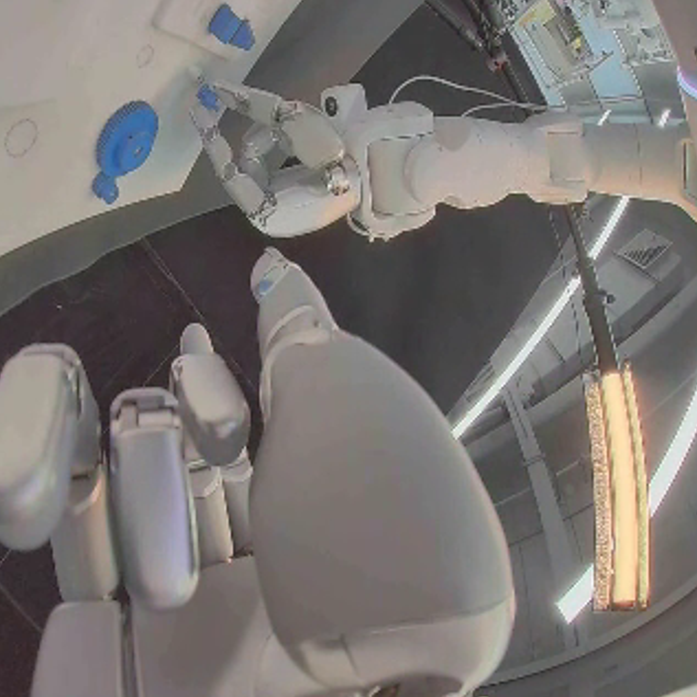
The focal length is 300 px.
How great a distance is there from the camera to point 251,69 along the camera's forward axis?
0.28 metres

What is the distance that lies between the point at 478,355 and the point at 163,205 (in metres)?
1.10

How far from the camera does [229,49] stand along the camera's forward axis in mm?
225

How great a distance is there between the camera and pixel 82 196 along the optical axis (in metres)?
0.18

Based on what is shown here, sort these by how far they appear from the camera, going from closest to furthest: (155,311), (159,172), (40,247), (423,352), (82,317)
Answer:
1. (40,247)
2. (159,172)
3. (82,317)
4. (155,311)
5. (423,352)

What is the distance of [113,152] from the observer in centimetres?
17.2

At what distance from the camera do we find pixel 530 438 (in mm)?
2112

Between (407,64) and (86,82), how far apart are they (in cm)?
69.2

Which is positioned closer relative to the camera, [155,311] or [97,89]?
[97,89]

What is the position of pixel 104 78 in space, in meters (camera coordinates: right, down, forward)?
(-0.155, -0.158, 0.127)

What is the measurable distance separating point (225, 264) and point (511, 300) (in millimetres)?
1027

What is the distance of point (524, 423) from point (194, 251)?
2536 mm

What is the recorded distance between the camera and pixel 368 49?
528 millimetres

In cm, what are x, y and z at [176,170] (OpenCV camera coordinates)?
(-20.7, -18.8, 31.1)

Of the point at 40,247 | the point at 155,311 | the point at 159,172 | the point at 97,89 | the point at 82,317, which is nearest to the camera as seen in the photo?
the point at 97,89

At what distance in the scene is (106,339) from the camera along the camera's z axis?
641 mm

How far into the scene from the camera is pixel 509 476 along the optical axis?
234.9 cm

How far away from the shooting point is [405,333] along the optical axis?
1035 millimetres

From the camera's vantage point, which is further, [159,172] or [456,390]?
[456,390]

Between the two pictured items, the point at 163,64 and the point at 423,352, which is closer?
the point at 163,64

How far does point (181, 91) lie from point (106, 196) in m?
0.11

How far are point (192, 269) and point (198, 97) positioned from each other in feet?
2.30

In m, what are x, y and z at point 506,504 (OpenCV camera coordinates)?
(1.424, 1.036, 2.311)
